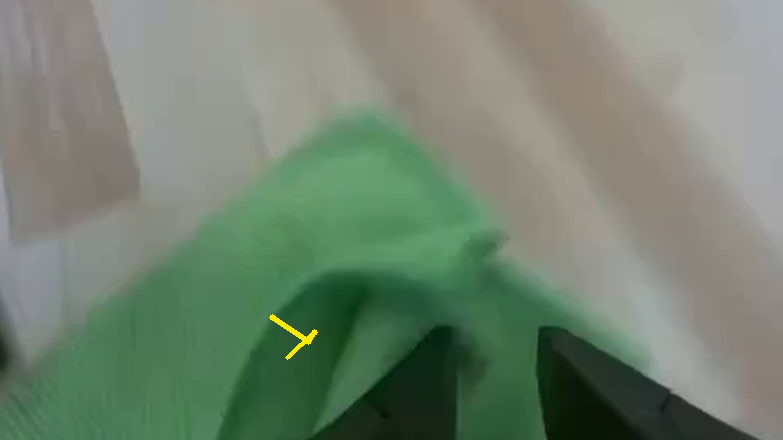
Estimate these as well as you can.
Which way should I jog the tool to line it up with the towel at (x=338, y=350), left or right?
Left.
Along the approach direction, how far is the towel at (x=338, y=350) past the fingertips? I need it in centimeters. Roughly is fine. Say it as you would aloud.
Four centimetres.
